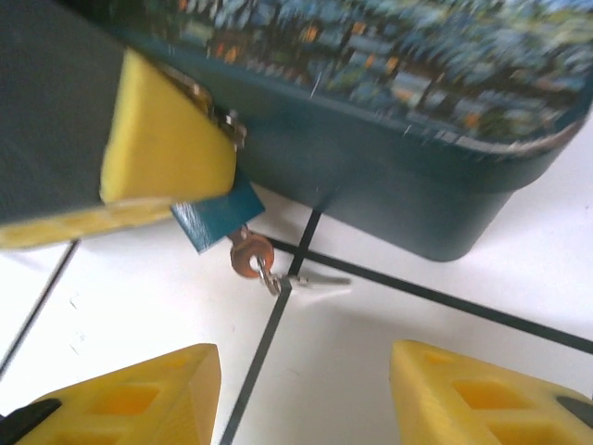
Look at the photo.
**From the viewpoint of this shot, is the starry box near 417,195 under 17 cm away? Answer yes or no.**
Yes.

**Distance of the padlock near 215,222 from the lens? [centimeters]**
10.4 cm or so.

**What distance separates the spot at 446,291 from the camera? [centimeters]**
It's roughly 12.3 cm from the lens.

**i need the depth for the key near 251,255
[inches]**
Maybe 4.5 in.

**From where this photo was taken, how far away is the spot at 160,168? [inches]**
Depth: 3.4 in.

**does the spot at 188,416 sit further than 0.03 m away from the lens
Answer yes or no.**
Yes.

